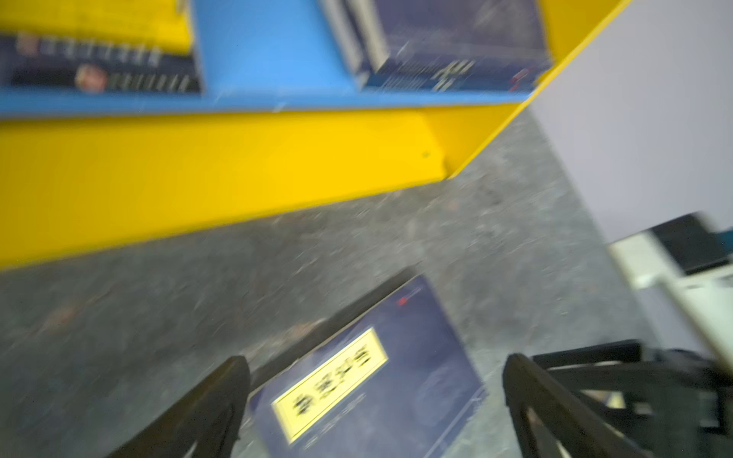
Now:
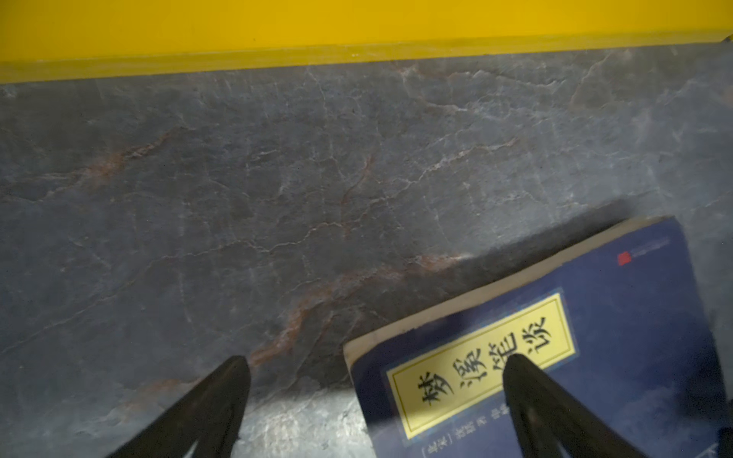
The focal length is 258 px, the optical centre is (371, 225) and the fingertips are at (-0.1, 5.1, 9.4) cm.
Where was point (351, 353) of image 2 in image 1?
[249, 399]
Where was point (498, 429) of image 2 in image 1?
[348, 421]
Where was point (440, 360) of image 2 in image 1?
[305, 386]
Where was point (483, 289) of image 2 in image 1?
[330, 336]
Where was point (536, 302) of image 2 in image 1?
[359, 336]
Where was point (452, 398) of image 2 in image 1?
[316, 408]
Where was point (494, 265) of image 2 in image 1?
[340, 321]
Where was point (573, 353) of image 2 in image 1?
[385, 361]
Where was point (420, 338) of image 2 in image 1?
[291, 375]
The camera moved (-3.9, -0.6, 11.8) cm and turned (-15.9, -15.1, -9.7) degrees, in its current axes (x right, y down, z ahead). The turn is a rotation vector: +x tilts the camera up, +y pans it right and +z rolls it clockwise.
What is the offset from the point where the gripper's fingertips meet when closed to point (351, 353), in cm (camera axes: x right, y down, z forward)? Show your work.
Same point in image 1: (249, 399)
Lens distortion: small, but non-square pixels can throw off triangulation
Depth by eye: about 11.7 cm
Right of the camera: about -0.9 cm
Down from the camera: about 5.4 cm
From the fingertips = (right, down, depth) - fingertips = (-0.9, 5.4, 11.7) - (-0.1, 5.1, 9.4) = (-0.8, 0.3, 2.3) cm
Is that point where the fingertips would close? no
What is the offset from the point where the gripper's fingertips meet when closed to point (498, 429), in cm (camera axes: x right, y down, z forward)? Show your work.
Same point in image 1: (348, 421)
Lens distortion: small
Corrected for the turn = (348, 421) rotated by (15.9, 15.1, 9.7) degrees = (392, 325)
Shift in x = 392 - 498 = -106 px
Pixels from centre = 392 - 371 = 21 px
Depth = (focal length * move right - pixels from centre * move ahead) / shift = (258 * (-3.9) - 21 * 11.8) / (-106) = (-1006.2 - 247.8) / (-106) = -1254 / (-106) = 11.8 cm
Right of the camera: about 5.9 cm
Down from the camera: about 8.7 cm
From the fingertips = (right, down, depth) - fingertips = (5.9, 8.7, 11.8) - (-0.1, 5.1, 9.4) = (6.0, 3.6, 2.4) cm
Is that point where the fingertips would close? no
